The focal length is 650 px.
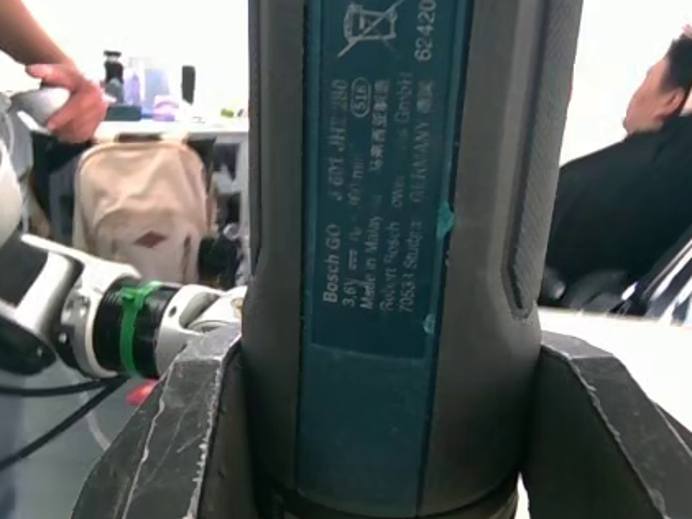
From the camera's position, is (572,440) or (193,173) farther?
(193,173)

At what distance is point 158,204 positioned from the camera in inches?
47.30

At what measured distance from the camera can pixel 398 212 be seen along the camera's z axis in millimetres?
65

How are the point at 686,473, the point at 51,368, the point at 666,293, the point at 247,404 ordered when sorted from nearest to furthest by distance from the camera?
the point at 686,473
the point at 247,404
the point at 51,368
the point at 666,293

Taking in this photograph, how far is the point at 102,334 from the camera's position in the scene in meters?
0.36

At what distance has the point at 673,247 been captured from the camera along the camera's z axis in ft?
3.59

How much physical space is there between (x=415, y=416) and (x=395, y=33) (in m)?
0.04

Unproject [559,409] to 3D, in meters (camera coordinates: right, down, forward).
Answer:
(0.024, 0.017, 0.074)

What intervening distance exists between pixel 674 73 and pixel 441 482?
129.9 cm

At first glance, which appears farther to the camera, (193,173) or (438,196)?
(193,173)

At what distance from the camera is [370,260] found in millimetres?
67

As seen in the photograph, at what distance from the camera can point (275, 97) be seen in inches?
2.58

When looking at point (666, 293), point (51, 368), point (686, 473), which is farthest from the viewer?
point (666, 293)

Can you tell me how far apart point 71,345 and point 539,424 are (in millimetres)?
333

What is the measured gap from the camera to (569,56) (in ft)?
0.21

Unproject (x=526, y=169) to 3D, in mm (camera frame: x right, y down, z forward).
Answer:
(18, -9, 65)

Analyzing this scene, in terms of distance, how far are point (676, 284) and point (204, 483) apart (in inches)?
48.40

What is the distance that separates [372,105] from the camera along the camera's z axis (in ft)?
0.21

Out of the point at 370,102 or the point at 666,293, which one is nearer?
the point at 370,102

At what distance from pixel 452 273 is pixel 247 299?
0.082 ft

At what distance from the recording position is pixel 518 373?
75mm

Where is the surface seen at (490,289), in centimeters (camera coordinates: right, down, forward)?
(1.5, 0.3, 6.8)

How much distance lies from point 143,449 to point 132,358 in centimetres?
31.4
